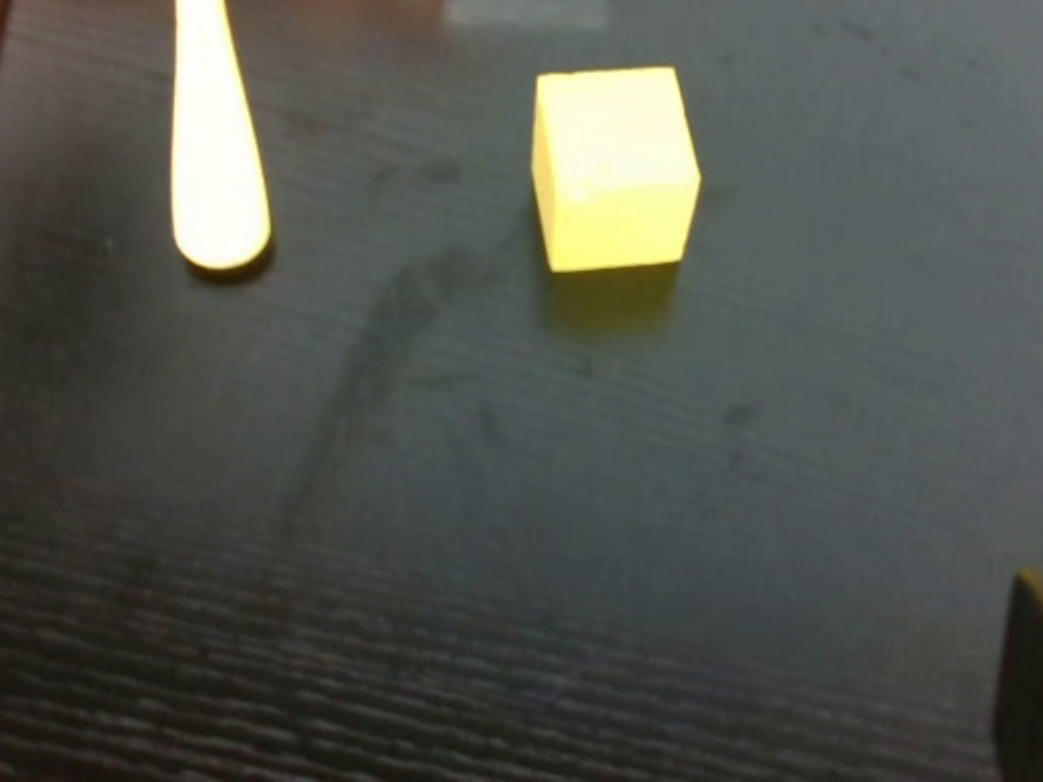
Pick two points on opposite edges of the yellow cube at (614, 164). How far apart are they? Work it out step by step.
True size ~ 5.0 cm
Edges: (607, 71), (623, 265)
Apparent size = sqrt((623 - 607)**2 + (265 - 71)**2) = 195 px
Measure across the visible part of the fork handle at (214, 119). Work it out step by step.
True size ~ 1.9 cm
Edges: (174, 122), (250, 118)
Apparent size = sqrt((250 - 174)**2 + (122 - 118)**2) = 76 px
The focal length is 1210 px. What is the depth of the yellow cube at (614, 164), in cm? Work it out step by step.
Distance = focal length * true size / apparent size = 1210 * 5.0 / 195 = 31.0 cm
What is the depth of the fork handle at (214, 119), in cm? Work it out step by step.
Distance = focal length * true size / apparent size = 1210 * 1.9 / 76 = 30.2 cm
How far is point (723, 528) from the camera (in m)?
0.288
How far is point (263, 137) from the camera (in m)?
0.329
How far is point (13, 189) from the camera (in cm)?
31.1
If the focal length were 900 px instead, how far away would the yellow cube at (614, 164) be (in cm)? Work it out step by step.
Distance = focal length * true size / apparent size = 900 * 5.0 / 195 = 23.1 cm
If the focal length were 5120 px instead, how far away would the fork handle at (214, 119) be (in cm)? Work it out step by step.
Distance = focal length * true size / apparent size = 5120 * 1.9 / 76 = 128.0 cm
